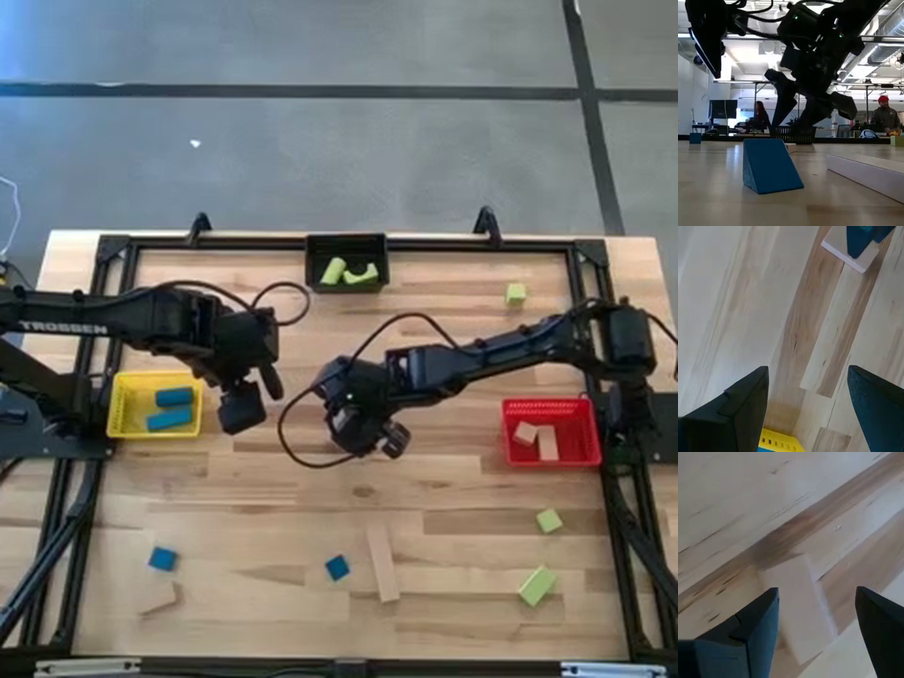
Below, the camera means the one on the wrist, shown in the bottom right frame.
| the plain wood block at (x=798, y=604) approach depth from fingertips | 0.028 m. |
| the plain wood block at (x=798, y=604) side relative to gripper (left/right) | Left. |
